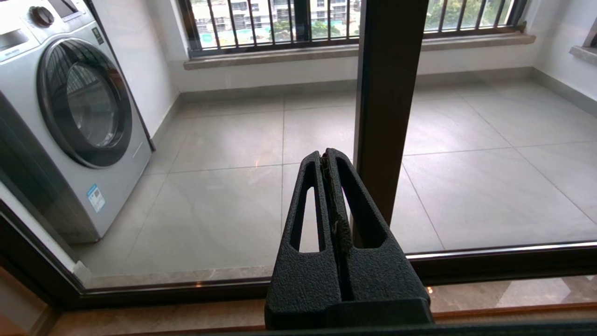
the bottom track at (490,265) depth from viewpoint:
1.01 metres
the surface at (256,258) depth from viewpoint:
1.16 metres
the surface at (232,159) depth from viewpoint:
1.62 metres
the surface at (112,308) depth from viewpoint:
1.01 metres
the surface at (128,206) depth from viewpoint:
1.40 metres
